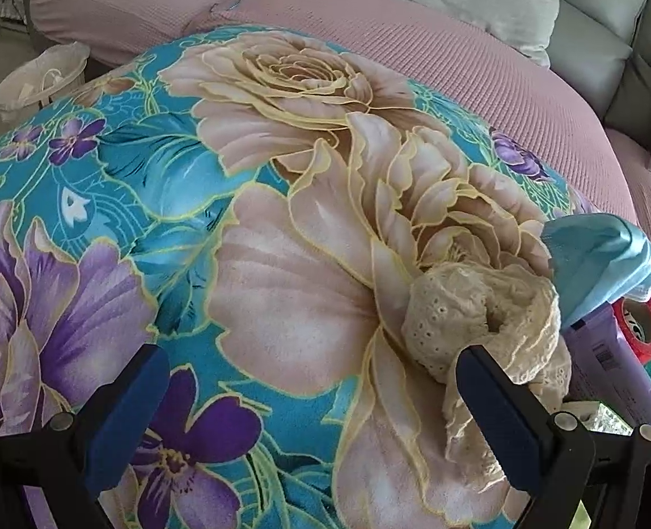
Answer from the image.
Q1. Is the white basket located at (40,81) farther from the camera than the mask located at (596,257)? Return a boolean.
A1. True

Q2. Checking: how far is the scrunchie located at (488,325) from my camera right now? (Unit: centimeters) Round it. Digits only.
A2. 15

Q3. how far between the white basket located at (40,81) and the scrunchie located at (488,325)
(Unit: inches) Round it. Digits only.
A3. 36

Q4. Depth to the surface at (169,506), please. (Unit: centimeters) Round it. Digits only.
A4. 10

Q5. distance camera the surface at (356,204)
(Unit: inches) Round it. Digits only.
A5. 8

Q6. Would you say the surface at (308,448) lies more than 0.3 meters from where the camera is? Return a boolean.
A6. False

